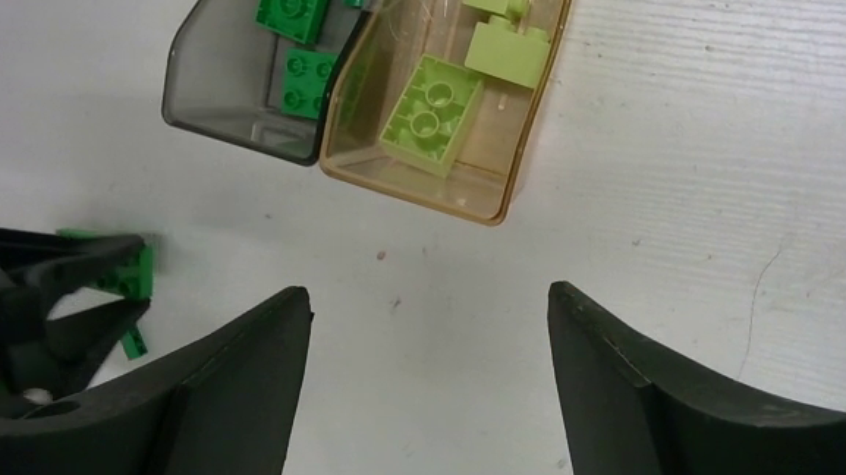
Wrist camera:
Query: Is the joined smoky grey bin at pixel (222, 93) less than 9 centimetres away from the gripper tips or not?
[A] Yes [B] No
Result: [B]
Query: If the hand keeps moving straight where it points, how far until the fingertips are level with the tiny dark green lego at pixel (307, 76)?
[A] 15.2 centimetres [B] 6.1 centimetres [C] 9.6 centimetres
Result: [A]
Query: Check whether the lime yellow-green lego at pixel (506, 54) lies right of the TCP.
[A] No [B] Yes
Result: [B]
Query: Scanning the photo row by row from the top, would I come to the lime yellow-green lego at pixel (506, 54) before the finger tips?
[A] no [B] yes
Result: [B]
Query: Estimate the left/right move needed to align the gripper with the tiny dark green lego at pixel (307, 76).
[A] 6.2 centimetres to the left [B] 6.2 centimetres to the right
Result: [A]
